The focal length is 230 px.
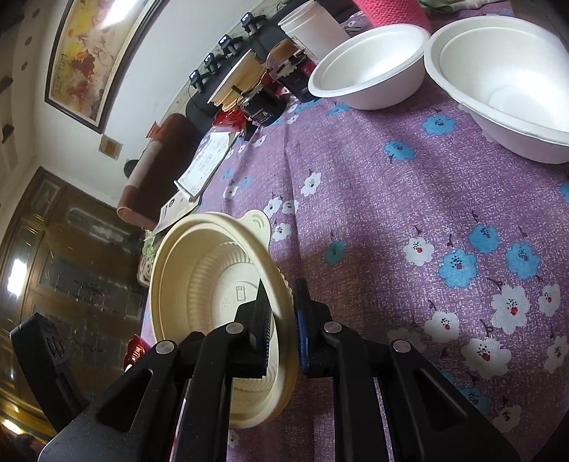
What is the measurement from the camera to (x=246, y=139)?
1.211 ft

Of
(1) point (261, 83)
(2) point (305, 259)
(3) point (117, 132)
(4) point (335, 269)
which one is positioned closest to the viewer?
(4) point (335, 269)

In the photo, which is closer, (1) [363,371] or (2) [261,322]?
(1) [363,371]

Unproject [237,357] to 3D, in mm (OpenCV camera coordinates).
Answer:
(-16, 44, 68)

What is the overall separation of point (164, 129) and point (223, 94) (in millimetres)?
1449

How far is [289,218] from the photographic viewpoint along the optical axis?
206 millimetres

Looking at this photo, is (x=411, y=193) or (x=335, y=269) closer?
(x=411, y=193)

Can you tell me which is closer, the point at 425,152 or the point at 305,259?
the point at 425,152

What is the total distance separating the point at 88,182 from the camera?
7.363 feet

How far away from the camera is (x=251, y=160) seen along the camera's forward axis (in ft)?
1.048

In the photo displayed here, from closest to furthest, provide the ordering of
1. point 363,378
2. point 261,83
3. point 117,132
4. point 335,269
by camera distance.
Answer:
point 363,378 < point 335,269 < point 261,83 < point 117,132

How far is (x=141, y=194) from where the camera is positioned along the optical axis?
47.47 inches

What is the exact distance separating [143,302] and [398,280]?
3369 mm

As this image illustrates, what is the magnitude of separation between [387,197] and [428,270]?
0.059 meters

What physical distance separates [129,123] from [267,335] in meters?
2.376

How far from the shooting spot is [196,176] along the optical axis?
1.607ft

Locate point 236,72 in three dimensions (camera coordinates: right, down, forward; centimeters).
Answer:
(-8.6, -28.9, 33.4)

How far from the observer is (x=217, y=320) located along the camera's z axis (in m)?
0.175

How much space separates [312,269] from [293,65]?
0.262 m

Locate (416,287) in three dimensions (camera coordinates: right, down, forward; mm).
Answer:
(73, 31, 108)

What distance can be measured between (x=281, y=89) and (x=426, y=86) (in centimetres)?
28.3

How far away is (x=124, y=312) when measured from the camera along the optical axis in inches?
92.01

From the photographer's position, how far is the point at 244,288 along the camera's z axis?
164 millimetres
